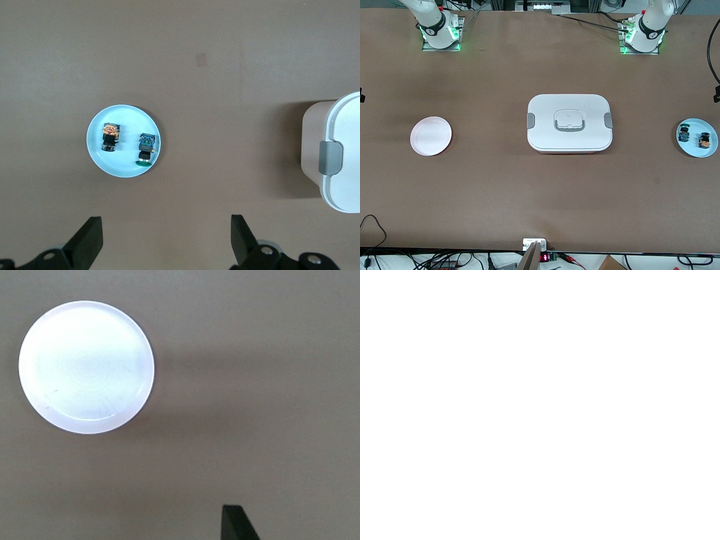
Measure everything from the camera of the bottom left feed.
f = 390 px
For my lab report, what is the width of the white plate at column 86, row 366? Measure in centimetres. 19 centimetres
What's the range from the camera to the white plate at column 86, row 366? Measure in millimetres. 547 millimetres
